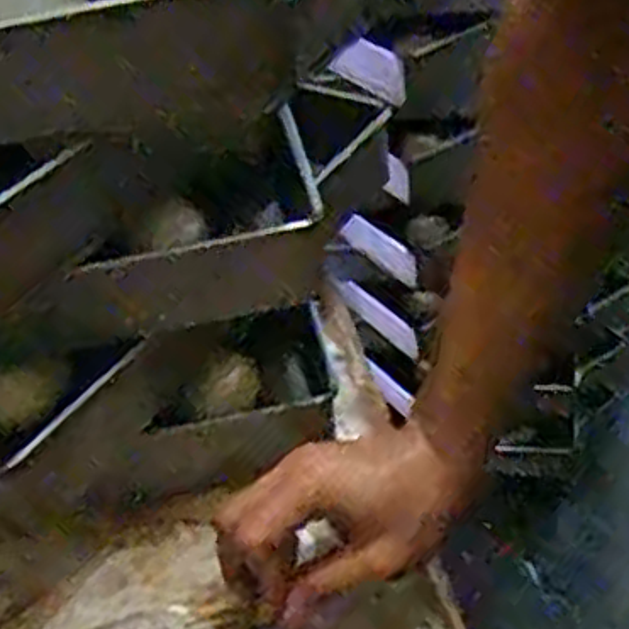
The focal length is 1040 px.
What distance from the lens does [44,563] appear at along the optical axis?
2.066 feet

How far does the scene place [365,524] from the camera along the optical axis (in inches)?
20.56

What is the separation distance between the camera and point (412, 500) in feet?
1.718

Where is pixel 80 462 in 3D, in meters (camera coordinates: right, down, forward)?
(-0.149, 0.095, 0.662)

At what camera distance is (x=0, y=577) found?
24.45 inches

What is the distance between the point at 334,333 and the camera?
72.5 cm

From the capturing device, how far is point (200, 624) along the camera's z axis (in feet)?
1.905

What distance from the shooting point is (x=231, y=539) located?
529mm

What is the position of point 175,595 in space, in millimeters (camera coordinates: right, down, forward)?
(-81, 164, 600)

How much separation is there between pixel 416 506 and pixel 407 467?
0.066ft

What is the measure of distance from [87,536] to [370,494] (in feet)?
0.705

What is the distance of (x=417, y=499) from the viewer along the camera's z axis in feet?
1.721

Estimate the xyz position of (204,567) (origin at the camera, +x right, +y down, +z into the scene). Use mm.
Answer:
(-65, 150, 611)

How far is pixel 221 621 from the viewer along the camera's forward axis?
1.903 feet
